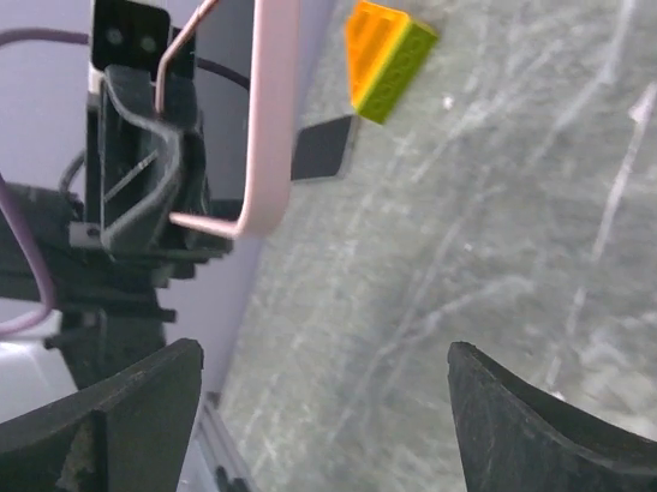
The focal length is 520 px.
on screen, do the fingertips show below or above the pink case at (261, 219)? below
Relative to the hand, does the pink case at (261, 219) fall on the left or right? left
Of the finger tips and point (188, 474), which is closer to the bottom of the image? point (188, 474)
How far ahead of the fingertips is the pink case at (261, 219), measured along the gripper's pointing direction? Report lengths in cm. approximately 2.7 cm
